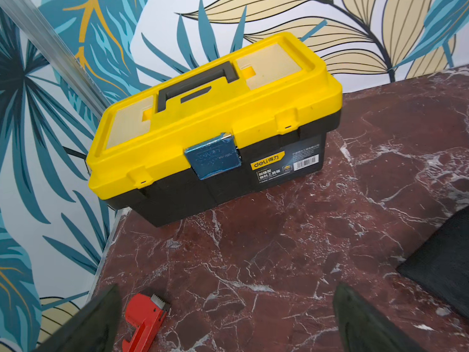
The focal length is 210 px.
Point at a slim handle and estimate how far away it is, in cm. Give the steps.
Position in the image: (223, 70)
Edges: (157, 101), (234, 69)
Span in pixels = sqrt((234 - 157)^2 + (101 - 69)^2) = 83 px
True span ≈ 12.7 cm
Distance = focal length * true span / span in pixels = 210 * 12.7 / 83 = 32.1 cm
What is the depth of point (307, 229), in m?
0.328
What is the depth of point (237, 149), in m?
0.289
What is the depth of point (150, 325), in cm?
29.5
